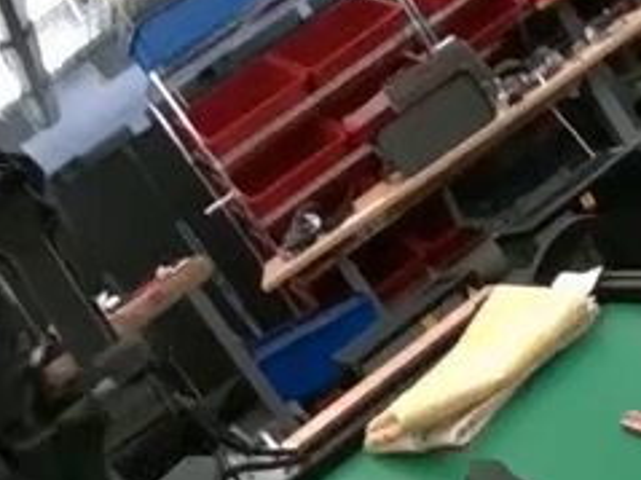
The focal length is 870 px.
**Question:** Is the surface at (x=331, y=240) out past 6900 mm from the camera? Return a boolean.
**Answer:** False

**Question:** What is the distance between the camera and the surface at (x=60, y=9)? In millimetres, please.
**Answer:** About 4318 mm.

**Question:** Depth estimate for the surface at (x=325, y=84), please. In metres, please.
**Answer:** I'd say 3.925 m.

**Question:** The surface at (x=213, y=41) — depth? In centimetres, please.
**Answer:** Maybe 389.6 cm.

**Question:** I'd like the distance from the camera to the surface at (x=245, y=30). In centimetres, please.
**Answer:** 393.1 cm or so.

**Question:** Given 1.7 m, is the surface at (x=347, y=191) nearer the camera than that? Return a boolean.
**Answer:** False

